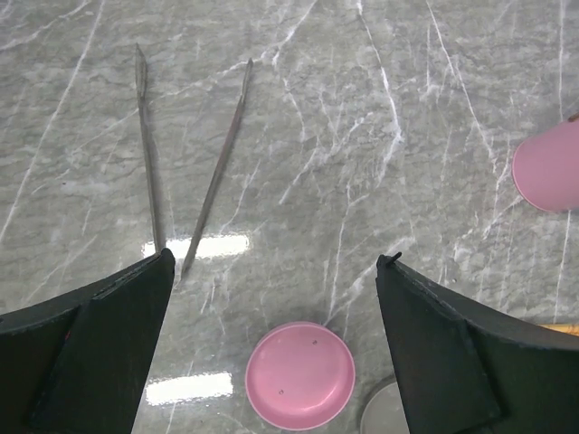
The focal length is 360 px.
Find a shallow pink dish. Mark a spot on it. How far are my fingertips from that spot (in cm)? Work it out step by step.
Where the fingertips would meet: pixel (274, 261), depth ≈ 14.9 cm
Shallow pink dish: pixel (300, 374), depth ≈ 37.9 cm
Forward = object depth − fingertip depth = 37.9 − 14.9 = 23.0 cm
Right of the fingertips ≈ 1.9 cm
Down from the fingertips ≈ 15.0 cm
Total distance = √(forward² + right² + down²) = √(23.0² + 1.9² + 15.0²) = 27.5 cm
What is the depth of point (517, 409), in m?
0.06
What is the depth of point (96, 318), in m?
0.09
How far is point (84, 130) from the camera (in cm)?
39.9
